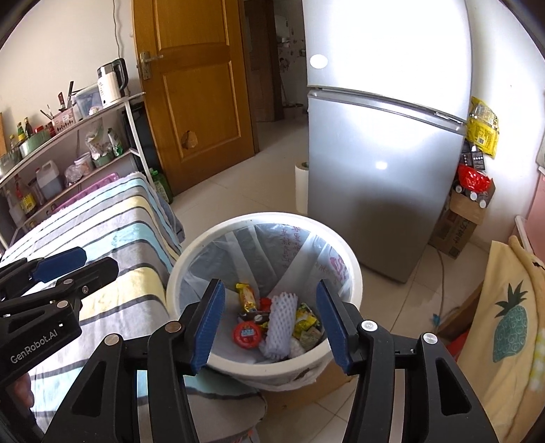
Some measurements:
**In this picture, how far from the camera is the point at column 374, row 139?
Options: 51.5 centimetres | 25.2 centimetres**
51.5 centimetres

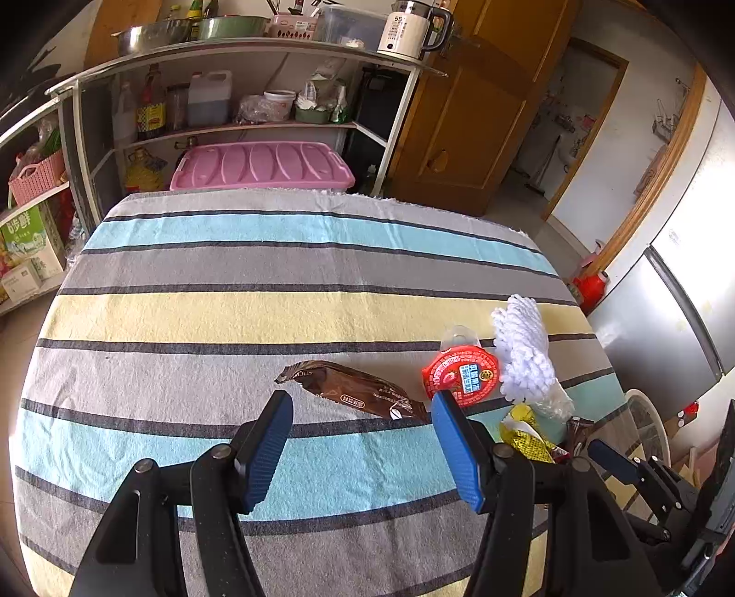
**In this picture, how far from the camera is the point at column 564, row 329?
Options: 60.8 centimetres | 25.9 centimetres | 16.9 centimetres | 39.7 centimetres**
25.9 centimetres

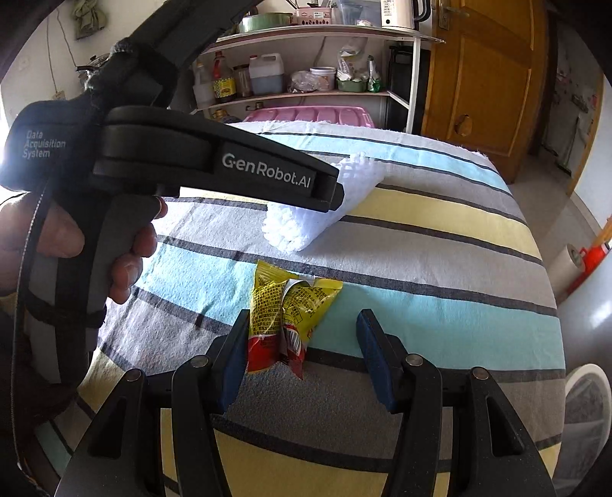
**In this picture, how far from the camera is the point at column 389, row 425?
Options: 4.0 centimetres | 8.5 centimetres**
8.5 centimetres

